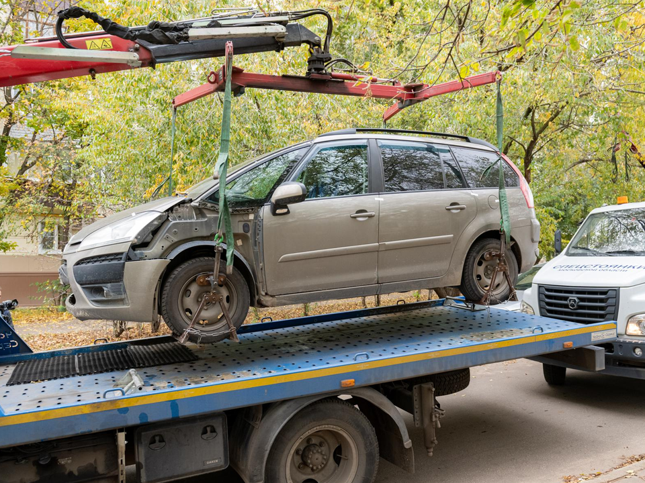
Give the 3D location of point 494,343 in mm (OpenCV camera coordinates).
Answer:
(1429, 844, 4648)

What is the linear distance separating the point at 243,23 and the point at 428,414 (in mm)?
3453

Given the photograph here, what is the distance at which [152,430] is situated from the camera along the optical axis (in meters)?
3.62

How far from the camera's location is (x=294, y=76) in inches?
198

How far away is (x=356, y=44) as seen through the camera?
590 inches

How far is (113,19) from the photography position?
30.8 feet

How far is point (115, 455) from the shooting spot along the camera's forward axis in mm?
3627

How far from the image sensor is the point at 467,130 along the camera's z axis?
1253 cm

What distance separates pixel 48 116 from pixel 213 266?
12864 millimetres

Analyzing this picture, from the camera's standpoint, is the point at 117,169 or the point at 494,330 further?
the point at 117,169

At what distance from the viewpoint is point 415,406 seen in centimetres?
465

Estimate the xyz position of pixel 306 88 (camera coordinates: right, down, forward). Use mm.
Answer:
(-151, -1402, 5141)

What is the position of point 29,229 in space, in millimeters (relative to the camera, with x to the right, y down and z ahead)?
(-8589, -345, 16453)

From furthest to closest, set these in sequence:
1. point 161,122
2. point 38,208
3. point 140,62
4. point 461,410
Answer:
point 38,208 → point 161,122 → point 461,410 → point 140,62

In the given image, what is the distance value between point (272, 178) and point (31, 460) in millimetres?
2611

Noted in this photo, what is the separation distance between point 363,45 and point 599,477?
13.3 m

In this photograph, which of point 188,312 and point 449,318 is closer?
point 188,312

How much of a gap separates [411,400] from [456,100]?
8.19 metres

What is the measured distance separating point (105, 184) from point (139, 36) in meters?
7.52

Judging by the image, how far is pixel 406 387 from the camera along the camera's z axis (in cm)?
466

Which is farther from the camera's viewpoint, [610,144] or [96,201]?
[610,144]

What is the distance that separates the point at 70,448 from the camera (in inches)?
138

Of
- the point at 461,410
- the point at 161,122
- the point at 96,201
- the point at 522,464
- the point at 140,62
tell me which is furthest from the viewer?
the point at 96,201
